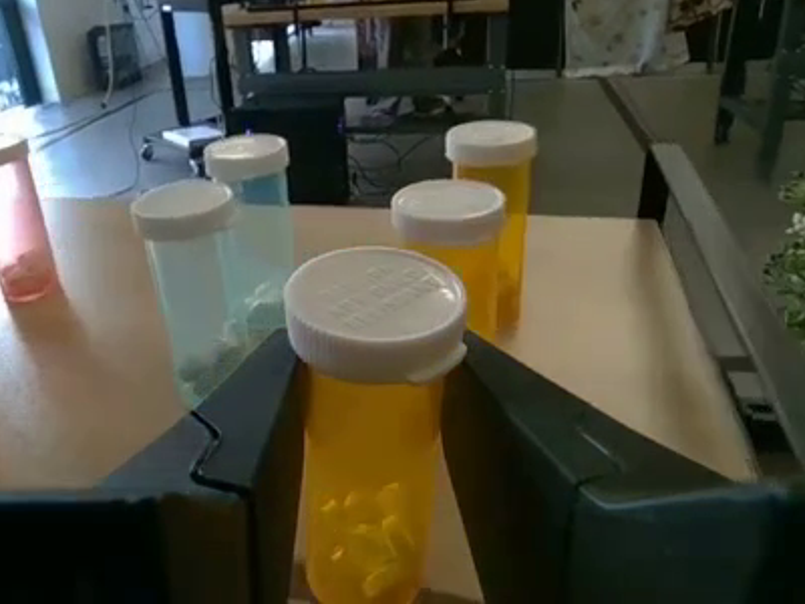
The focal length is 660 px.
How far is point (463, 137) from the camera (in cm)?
19.9
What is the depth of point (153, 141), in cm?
363.2
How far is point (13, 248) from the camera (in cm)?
25.4
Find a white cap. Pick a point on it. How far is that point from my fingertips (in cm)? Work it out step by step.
Where the fingertips would meet: at (377, 354), depth ~ 10.9 cm
White cap: at (375, 300), depth ~ 9.6 cm
Ahead = object depth - fingertip depth = 9.6 - 10.9 = -1.3 cm
Right of the fingertips ~ -0.2 cm
Down from the fingertips ~ -1.0 cm
Distance = sqrt(ahead**2 + right**2 + down**2) = sqrt((-1.3)**2 + (-0.2)**2 + (-1.0)**2) = 1.7 cm
